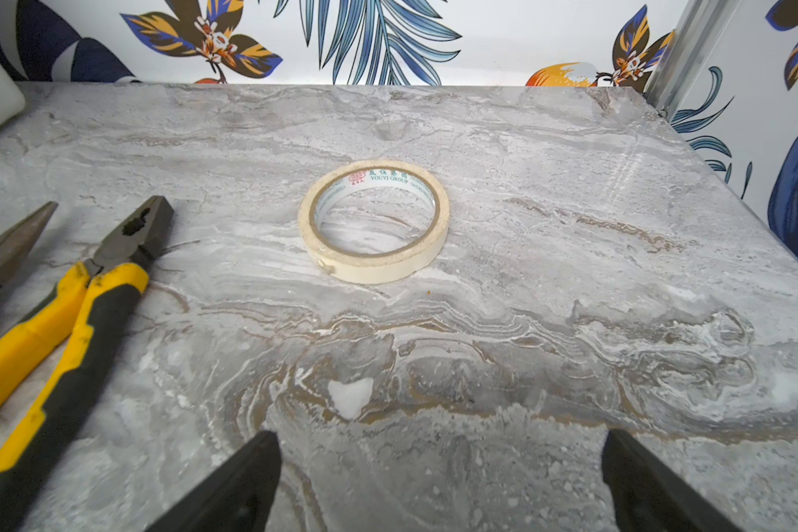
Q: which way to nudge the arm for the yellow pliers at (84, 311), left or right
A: left
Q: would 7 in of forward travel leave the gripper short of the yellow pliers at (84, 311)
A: nope
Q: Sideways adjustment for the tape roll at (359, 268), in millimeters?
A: left: 51
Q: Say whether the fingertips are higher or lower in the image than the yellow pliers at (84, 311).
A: lower
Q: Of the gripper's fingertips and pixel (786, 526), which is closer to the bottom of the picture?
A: pixel (786, 526)
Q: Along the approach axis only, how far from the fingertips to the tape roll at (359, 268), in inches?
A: 4.2
